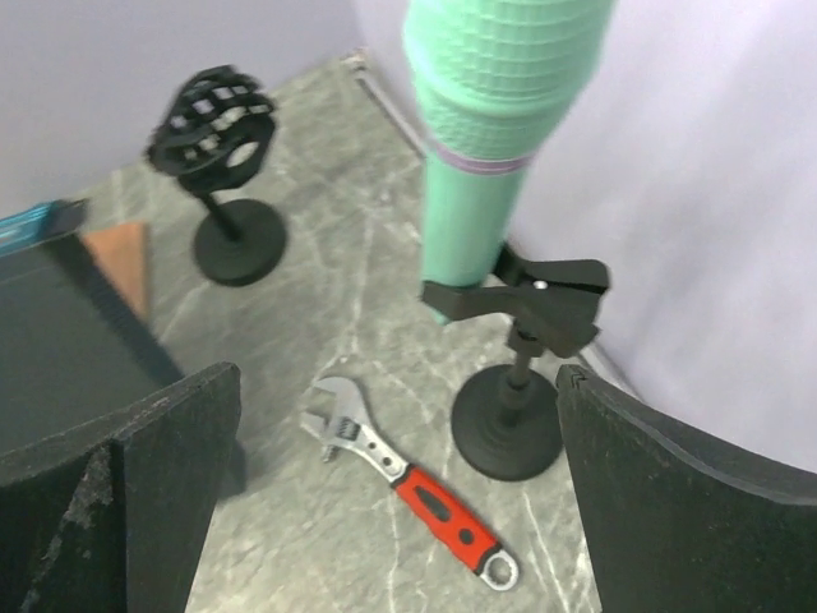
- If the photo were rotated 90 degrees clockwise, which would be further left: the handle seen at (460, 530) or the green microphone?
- the handle
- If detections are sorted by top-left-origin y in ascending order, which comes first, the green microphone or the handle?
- the green microphone
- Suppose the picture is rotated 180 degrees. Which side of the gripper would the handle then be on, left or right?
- left
